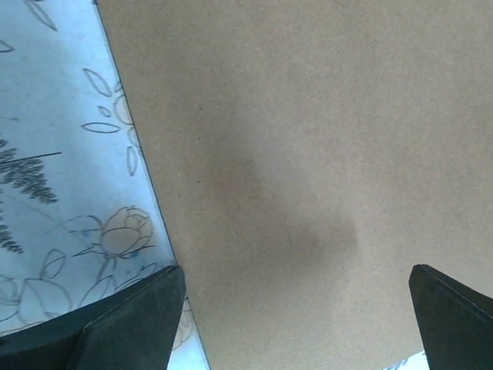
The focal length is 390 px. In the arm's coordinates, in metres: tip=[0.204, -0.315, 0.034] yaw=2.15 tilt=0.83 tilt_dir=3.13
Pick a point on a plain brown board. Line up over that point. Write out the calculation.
Plain brown board: pixel (378, 135)
Going straight down, the gripper lands at: (271, 253)
Offset right in the image ≈ 0.057 m
Offset up in the image ≈ 0.050 m
Image right, in the arm's axes = (cos(yaw), sin(yaw)) = (cos(2.15), sin(2.15)) = (-0.547, 0.837)
Image up, in the arm's axes = (-sin(yaw), cos(yaw)) = (-0.837, -0.547)
Move = offset right × image right + offset up × image up = 0.057 × (-0.547, 0.837) + 0.050 × (-0.837, -0.547) = (-0.073, 0.020) m
Target = tip + move = (0.204, -0.315) + (-0.073, 0.020) = (0.131, -0.295) m
Length of the move = √((-0.073)² + 0.020²) = 0.076 m
Lined up before moving (within 0.02 m)? 0.076 ≥ 0.02, so no
